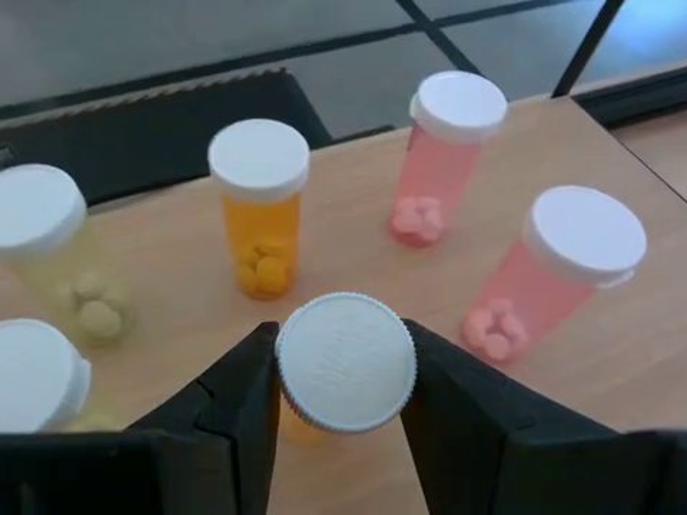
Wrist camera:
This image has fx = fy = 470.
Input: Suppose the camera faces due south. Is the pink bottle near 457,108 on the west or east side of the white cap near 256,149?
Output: west
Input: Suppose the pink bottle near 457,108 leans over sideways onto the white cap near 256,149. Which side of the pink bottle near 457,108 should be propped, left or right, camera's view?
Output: left
